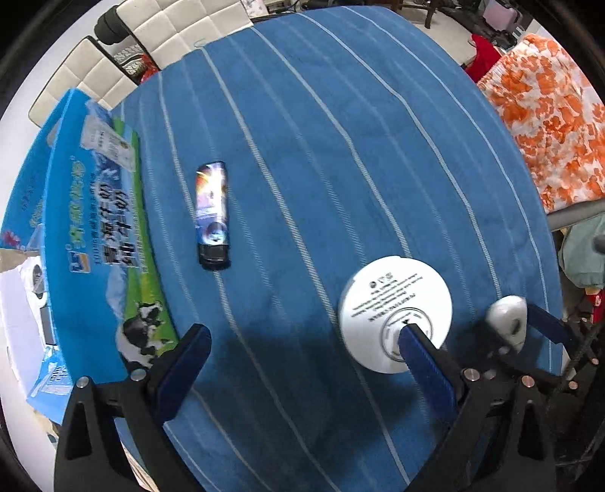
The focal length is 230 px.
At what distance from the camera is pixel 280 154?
0.185 metres

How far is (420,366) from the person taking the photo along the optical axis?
9.5 cm

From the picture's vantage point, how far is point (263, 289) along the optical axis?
7.06 inches

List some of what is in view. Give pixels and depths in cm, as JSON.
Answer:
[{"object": "white round canister", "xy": [395, 312], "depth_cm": 14.1}, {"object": "blue striped cloth", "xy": [321, 151], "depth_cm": 18.2}]

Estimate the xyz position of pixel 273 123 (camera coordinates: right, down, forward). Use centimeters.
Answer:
(-3.0, -12.4, 18.8)

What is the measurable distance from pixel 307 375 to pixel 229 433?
0.360ft

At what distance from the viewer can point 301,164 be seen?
18.3cm

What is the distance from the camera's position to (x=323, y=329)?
0.173m

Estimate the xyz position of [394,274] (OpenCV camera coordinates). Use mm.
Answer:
(58, 12, 144)

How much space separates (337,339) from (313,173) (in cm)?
13.4

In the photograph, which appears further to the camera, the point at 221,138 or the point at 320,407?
the point at 221,138

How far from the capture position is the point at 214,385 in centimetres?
17.6

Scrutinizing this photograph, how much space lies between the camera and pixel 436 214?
0.562 ft

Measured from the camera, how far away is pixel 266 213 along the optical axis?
0.183 m

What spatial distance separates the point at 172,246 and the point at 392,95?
0.855 ft

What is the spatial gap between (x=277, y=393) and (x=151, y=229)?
0.639 feet

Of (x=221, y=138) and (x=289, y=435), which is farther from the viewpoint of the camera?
(x=221, y=138)
